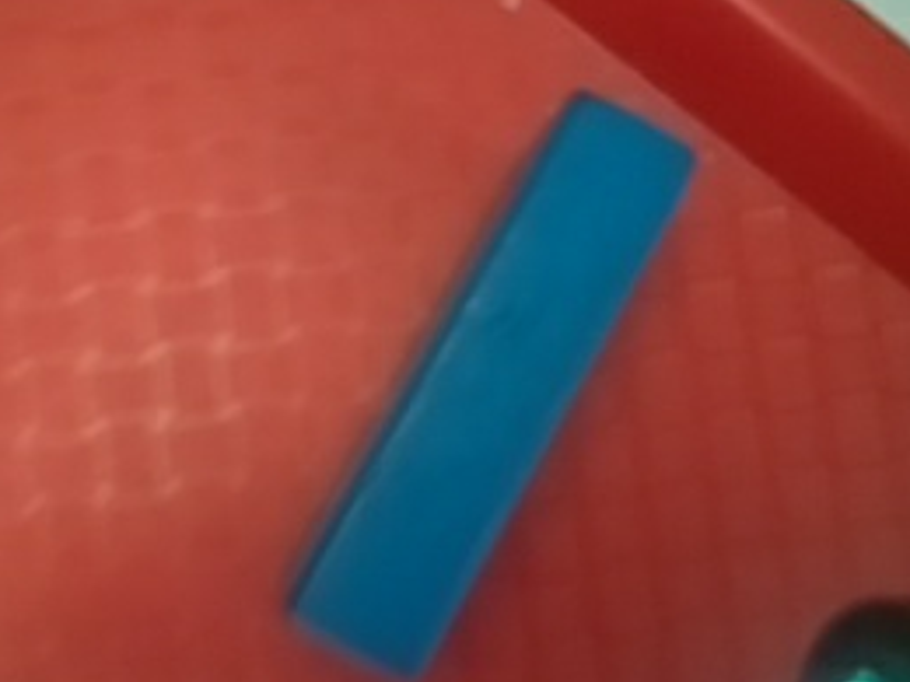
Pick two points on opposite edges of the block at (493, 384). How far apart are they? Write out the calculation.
Physical size ≈ 7.4 cm
Endpoints: (347, 652), (639, 118)
Apparent size = √((639 − 347)² + (652 − 118)²) = 609 px
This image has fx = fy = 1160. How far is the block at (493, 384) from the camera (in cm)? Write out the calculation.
Distance = focal length × physical size ÷ apparent size = 1160 × 7.4 ÷ 609 = 14.1 cm
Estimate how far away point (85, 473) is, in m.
0.140
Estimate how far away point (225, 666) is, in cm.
14.1
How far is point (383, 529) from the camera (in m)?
0.136
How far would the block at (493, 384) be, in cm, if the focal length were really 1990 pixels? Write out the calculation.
Distance = focal length × physical size ÷ apparent size = 1990 × 7.4 ÷ 609 = 24.2 cm
